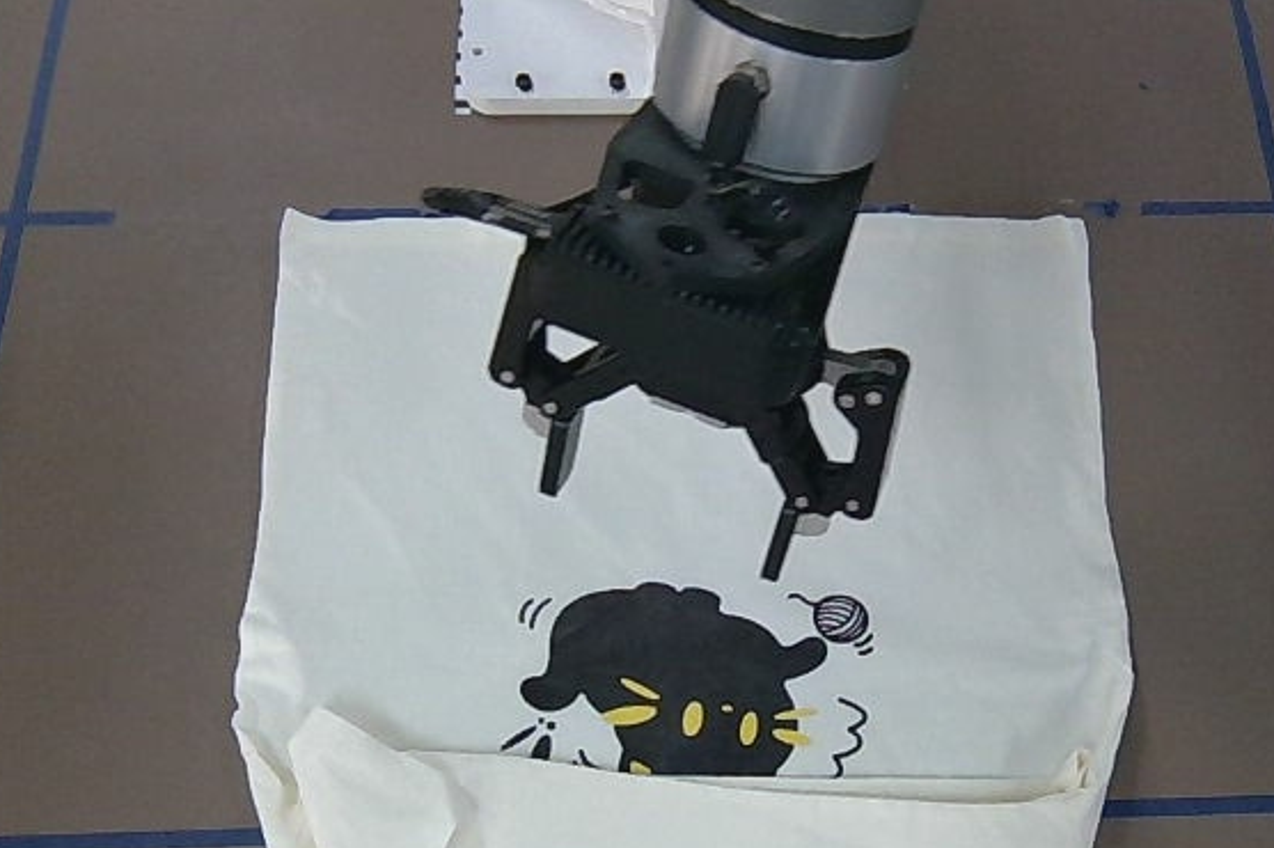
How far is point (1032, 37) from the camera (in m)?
1.07
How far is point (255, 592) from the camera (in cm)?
87.9
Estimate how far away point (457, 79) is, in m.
1.03
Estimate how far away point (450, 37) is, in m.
1.04
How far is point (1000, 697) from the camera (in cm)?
87.1
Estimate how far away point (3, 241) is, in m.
0.97
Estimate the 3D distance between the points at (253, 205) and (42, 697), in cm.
33.7
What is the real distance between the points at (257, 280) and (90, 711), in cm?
28.5
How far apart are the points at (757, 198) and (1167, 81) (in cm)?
69.5
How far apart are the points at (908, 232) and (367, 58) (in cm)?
37.6
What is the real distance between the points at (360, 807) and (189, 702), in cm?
12.6
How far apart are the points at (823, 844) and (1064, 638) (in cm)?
18.2
